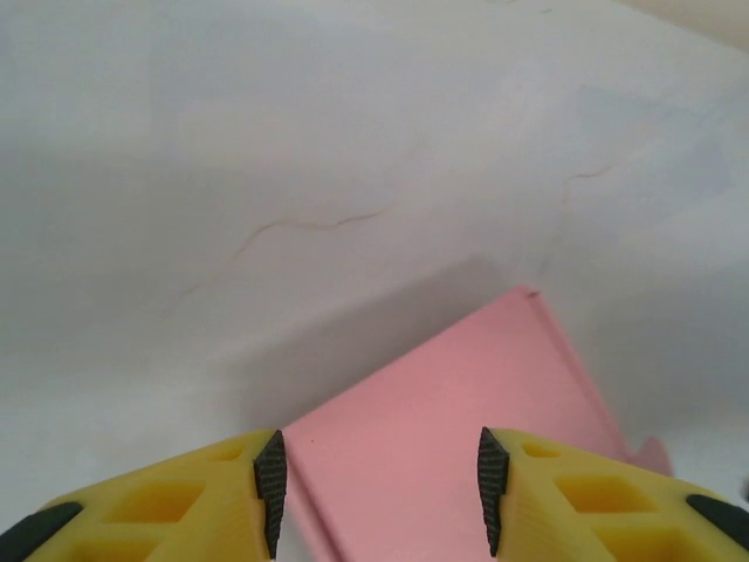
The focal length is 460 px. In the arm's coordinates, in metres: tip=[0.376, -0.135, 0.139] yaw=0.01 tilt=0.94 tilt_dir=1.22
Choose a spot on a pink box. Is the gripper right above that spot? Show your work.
Pink box: at (383, 491)
Going straight down, the gripper lands at: (260, 466)
Offset right in the picture ≈ 0.039 m
Offset up in the picture ≈ -0.009 m
Picture right, in the arm's axes = (cos(yaw), sin(yaw)) = (cos(0.01), sin(0.01)) = (1.000, 0.010)
Picture up, in the arm's axes = (-sin(yaw), cos(yaw)) = (-0.010, 1.000)
Move = offset right × picture right + offset up × picture up = 0.039 × (1.000, 0.010) + (-0.009) × (-0.010, 1.000) = (0.039, -0.009) m
Target = tip + move = (0.376, -0.135) + (0.039, -0.009) = (0.415, -0.144) m
Distance to move = √(0.039² + (-0.009)²) = 0.040 m
Lined up (within 0.02 m)? 0.040 ≥ 0.02, so no
